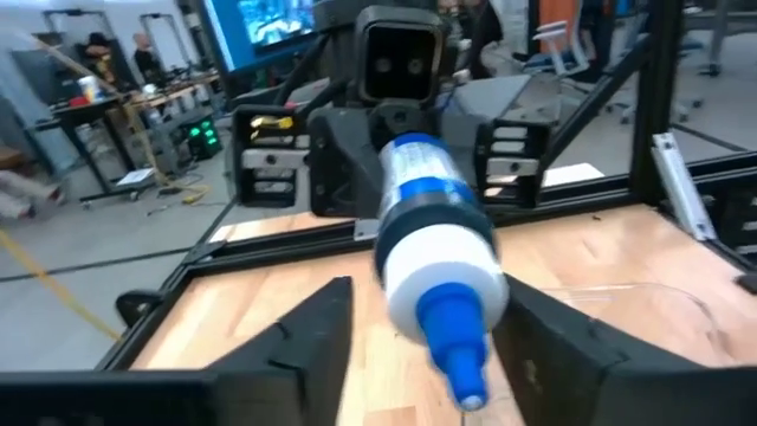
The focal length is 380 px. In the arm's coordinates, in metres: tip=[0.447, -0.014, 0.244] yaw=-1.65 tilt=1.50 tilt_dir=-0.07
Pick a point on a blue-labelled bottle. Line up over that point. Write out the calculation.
Blue-labelled bottle: at (438, 264)
Where the gripper would land: (417, 284)
Gap right in the picture: about 0.005 m
Gap up in the picture: about -0.025 m (measured parallel to the ground, though from here the point appears above the landing spot)
Picture right, in the arm's axes = (cos(yaw), sin(yaw)) = (cos(-1.65), sin(-1.65)) = (-0.079, -0.997)
Picture up, in the arm's axes = (-sin(yaw), cos(yaw)) = (0.997, -0.079)
Move = gap right * picture right + gap up * picture up = 0.005 * (-0.079, -0.997) + (-0.025) * (0.997, -0.079) = (-0.025, -0.003) m
Target = tip + move = (0.447, -0.014) + (-0.025, -0.003) = (0.422, -0.017) m
Length of the move = sqrt((-0.025)^2 + (-0.003)^2) = 0.025 m
Already lined up (within 0.02 m)? 0.025 >= 0.02, so no
